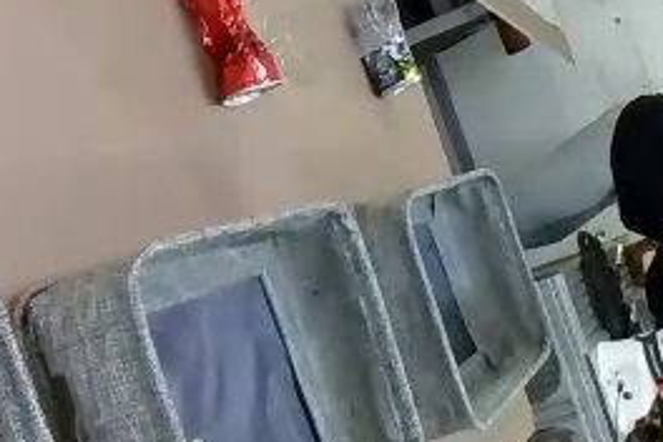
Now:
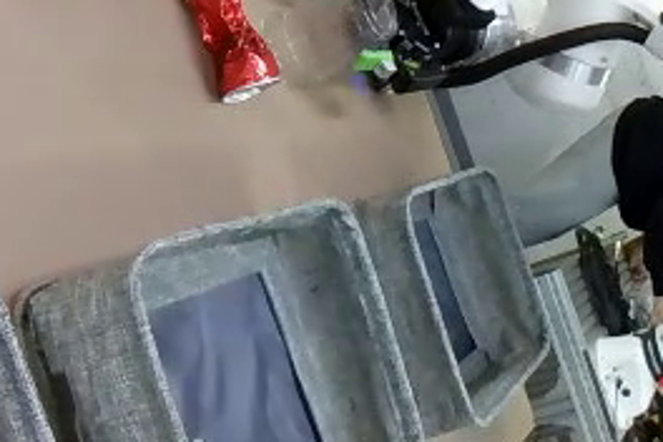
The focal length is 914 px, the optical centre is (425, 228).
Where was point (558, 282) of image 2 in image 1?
[560, 286]
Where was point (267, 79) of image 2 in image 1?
[268, 82]
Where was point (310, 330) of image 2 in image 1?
[310, 332]
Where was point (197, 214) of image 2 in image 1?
[197, 217]
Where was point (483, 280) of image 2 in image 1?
[483, 282]
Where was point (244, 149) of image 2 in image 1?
[244, 152]
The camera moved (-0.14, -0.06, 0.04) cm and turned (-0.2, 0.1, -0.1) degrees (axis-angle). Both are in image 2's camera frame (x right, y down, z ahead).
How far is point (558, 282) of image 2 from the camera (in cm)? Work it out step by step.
In image 1: (560, 286)
Lens distortion: small
Without the rotation = (560, 286) rotated by (0.2, -0.1, 0.1) degrees = (558, 283)
Parallax in y = 283 - 282 = 1 px, too small to triangulate
Depth ~ 187.5 cm
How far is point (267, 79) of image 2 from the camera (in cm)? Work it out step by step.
In image 1: (268, 82)
Lens distortion: small
Without the rotation = (268, 82) rotated by (0.2, -0.1, 0.1) degrees = (267, 78)
Parallax in y = 78 - 79 = -1 px, too small to triangulate
Depth ~ 71.5 cm
